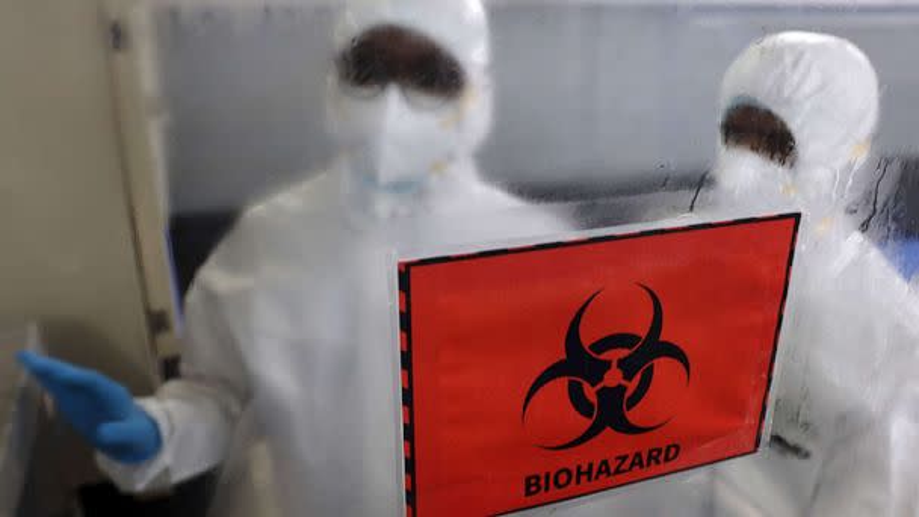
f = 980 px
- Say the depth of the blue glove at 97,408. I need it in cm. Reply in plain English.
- By my estimate, the blue glove at 97,408 is 115 cm from the camera.
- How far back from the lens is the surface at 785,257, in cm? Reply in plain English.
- Looking through the camera, the surface at 785,257 is about 127 cm away.
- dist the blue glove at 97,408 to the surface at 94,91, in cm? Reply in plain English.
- Going straight from the blue glove at 97,408 to the surface at 94,91 covers 44 cm.
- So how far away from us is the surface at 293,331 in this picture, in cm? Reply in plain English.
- The estimated depth of the surface at 293,331 from the camera is 123 cm.
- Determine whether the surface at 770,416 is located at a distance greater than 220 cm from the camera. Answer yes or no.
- no
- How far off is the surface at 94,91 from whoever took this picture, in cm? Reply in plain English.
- Looking through the camera, the surface at 94,91 is about 132 cm away.
